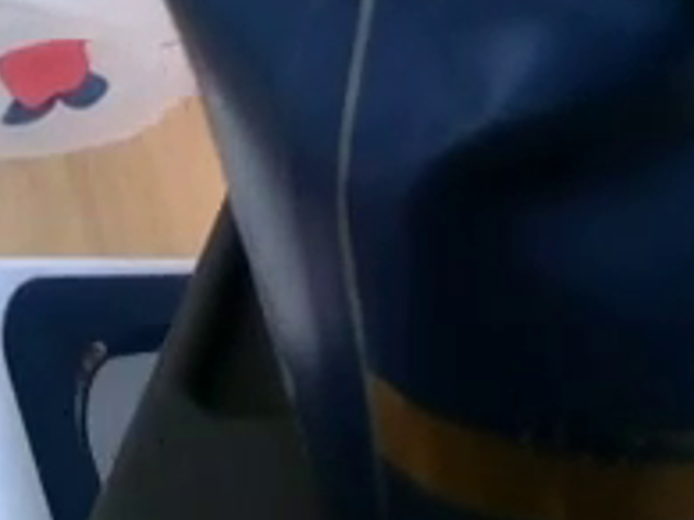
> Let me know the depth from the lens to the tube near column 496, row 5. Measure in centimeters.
~4.8 centimeters
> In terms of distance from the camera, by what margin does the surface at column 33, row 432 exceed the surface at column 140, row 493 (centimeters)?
~5.8 centimeters
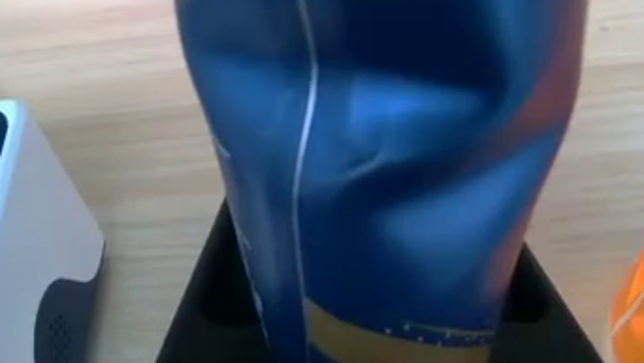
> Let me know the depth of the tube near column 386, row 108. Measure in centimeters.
~4.9 centimeters
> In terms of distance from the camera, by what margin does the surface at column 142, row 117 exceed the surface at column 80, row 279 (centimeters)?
~9.2 centimeters
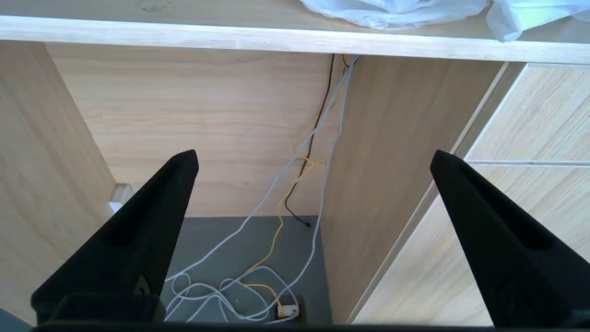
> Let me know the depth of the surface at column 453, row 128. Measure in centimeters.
~37.3 centimeters
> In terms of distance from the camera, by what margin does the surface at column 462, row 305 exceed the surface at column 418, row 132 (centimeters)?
~23.6 centimeters
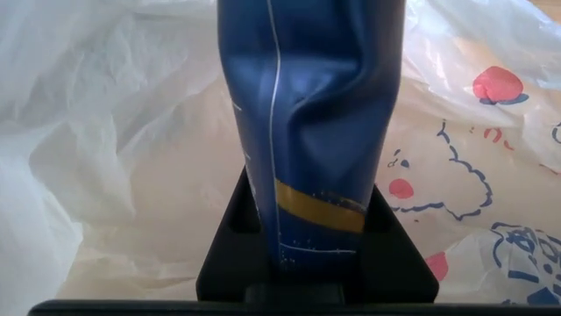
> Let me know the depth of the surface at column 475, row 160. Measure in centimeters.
~19.8 centimeters
